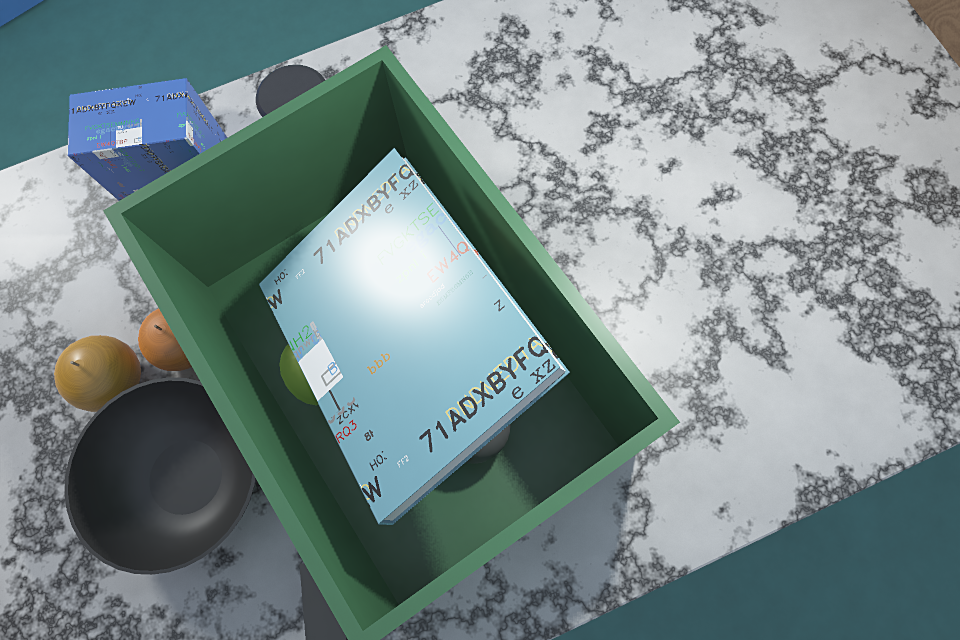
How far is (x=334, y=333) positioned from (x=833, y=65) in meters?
0.608

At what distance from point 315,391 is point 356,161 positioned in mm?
250

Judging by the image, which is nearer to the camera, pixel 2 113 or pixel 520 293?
pixel 520 293

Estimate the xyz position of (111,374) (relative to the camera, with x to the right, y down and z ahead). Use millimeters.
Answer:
(-327, 48, 626)

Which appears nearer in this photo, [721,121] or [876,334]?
[876,334]

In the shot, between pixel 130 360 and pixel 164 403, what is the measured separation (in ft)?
0.164

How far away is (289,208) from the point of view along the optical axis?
675 mm

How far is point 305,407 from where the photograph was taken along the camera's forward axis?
664 mm

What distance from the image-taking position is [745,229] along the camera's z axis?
0.706 m

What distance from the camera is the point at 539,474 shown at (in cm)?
63.9

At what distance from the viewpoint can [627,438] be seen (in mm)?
597

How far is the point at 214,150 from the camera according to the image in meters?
0.559

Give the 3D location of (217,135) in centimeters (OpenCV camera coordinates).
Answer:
(-24.5, -17.2, 65.7)

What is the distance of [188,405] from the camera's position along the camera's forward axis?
25.59 inches

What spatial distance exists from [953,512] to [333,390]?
1.373 metres

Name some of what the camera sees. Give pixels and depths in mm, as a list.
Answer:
- book (405,337): 510 mm

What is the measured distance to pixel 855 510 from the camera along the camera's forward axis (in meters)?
1.382

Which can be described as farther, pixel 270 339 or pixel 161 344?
pixel 270 339
